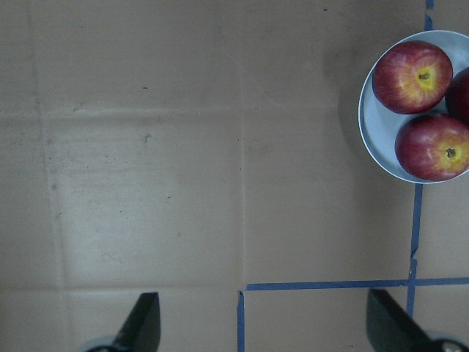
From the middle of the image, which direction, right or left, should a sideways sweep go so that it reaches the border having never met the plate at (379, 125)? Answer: left
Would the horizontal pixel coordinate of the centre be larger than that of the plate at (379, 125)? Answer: no
